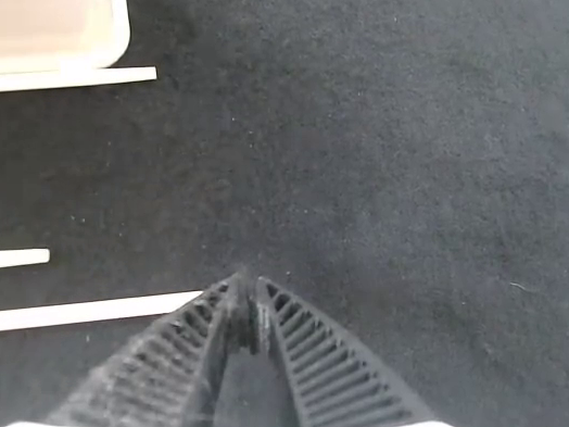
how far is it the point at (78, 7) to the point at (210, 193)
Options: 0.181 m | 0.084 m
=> 0.084 m
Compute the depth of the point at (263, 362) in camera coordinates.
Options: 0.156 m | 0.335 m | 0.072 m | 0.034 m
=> 0.156 m
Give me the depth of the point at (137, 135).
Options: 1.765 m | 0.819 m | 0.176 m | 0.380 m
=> 0.176 m
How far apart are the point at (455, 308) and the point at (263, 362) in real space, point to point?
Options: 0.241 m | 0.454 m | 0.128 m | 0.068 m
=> 0.068 m
